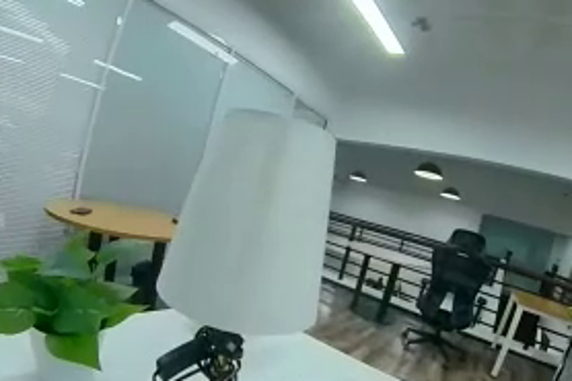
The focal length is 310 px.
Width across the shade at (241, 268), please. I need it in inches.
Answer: 4.6
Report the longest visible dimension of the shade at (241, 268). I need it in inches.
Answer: 6.4
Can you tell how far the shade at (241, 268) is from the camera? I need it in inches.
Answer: 8.8
